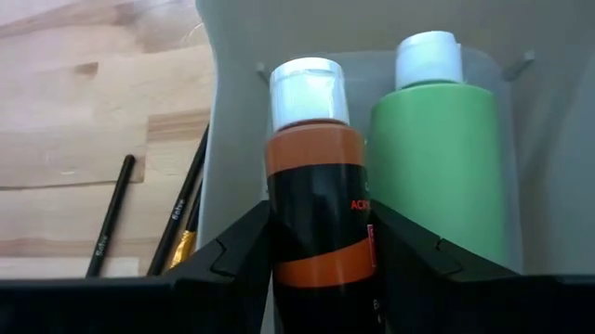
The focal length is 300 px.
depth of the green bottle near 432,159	11cm
